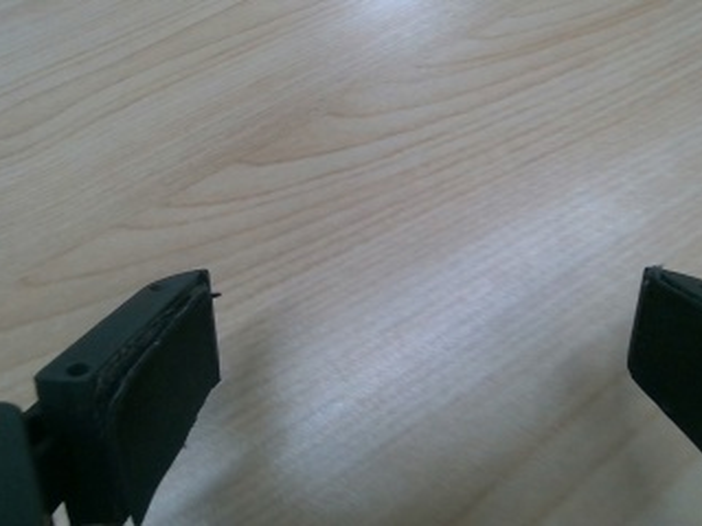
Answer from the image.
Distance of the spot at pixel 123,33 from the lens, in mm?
159
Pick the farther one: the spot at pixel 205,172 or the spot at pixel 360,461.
spot at pixel 205,172
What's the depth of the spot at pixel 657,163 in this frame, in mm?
126
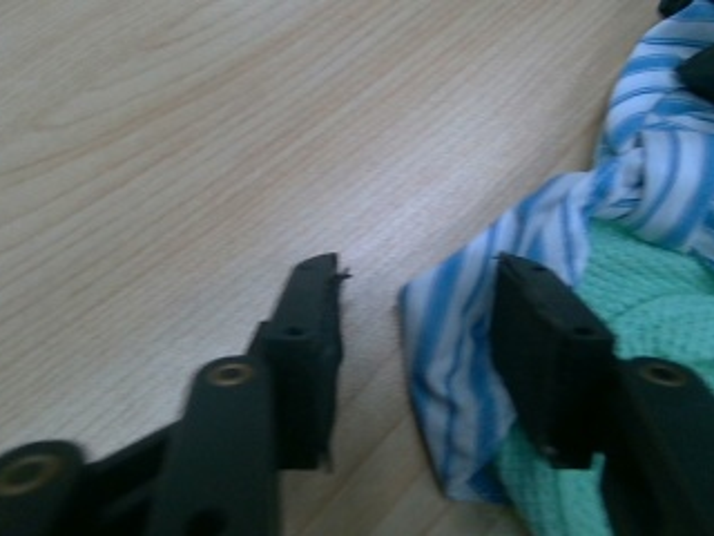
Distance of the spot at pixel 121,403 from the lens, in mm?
105
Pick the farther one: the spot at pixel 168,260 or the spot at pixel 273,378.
spot at pixel 168,260
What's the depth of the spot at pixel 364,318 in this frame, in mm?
112
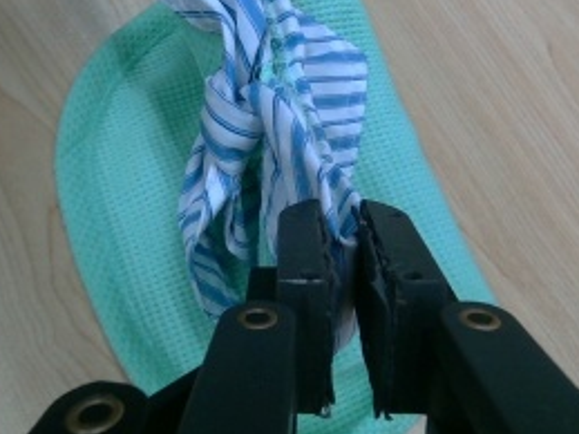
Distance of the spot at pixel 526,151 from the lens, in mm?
207
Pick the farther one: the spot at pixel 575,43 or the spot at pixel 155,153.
spot at pixel 575,43
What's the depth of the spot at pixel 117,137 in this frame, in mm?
175
